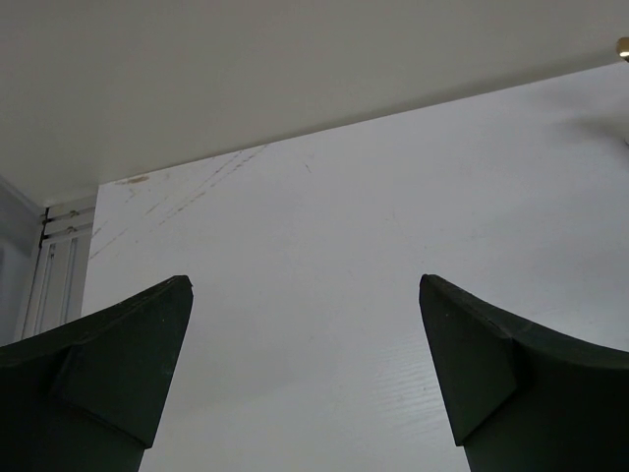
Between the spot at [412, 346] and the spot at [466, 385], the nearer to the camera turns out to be the spot at [466, 385].
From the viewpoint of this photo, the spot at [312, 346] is 381 mm away.
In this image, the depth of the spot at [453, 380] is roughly 114 mm.
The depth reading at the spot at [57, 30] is 381 mm.
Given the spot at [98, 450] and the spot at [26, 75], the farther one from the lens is the spot at [26, 75].
